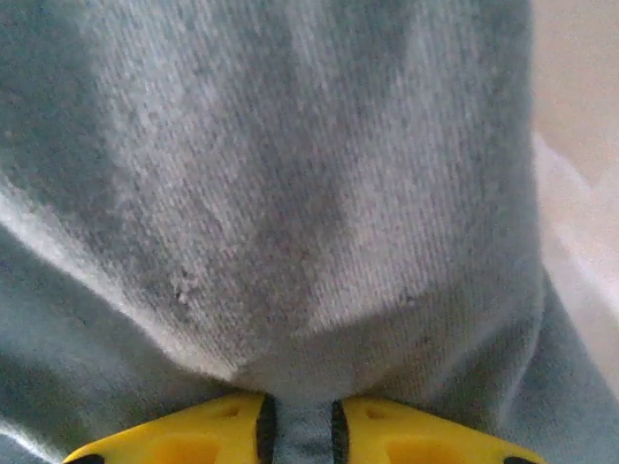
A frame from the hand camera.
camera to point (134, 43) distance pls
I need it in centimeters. That's 6.2cm.
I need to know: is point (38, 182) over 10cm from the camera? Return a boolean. false
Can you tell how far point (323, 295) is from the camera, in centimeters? It's roughly 7.4cm from the lens.
